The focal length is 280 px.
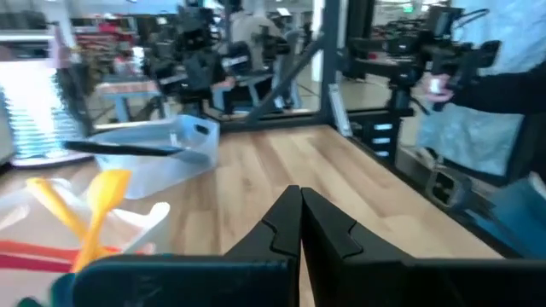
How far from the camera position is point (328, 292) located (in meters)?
0.071

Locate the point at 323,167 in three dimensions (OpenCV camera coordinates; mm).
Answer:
(87, 20, 494)

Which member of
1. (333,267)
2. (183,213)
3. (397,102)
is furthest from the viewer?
(397,102)

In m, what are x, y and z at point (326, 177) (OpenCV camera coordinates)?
(0.085, 0.036, 0.461)

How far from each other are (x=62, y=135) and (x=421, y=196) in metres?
0.679

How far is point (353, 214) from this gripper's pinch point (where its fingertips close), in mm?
284

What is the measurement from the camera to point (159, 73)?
1.750 feet

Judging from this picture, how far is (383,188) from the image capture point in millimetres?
426

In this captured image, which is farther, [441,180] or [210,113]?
[210,113]

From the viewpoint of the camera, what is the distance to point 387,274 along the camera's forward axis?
40mm

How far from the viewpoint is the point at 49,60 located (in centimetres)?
52.8

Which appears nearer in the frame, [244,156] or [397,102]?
[244,156]

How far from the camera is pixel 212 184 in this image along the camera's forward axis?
0.448m

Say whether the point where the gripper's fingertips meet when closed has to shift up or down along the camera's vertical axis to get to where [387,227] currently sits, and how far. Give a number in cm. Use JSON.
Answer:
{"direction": "down", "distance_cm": 7.0}

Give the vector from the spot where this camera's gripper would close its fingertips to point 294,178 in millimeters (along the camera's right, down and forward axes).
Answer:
(22, 18, 349)

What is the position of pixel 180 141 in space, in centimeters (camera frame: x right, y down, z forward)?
(-21.4, -3.4, 62.3)

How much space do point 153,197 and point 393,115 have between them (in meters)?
0.743

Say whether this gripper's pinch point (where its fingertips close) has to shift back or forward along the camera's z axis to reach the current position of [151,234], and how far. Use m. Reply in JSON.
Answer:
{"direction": "forward", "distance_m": 0.159}

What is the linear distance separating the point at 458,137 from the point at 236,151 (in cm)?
232.1

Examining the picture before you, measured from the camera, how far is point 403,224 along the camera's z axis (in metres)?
0.349

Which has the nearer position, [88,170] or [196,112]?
[88,170]

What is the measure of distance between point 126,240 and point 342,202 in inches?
11.09

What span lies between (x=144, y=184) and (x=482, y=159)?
238.6 centimetres

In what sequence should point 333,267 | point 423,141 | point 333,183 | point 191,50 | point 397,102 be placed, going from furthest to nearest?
point 423,141
point 397,102
point 191,50
point 333,183
point 333,267

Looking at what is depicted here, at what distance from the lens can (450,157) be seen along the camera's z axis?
236.1 centimetres

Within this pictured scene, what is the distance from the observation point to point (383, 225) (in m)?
0.348

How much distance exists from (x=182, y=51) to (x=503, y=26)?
2.006 meters
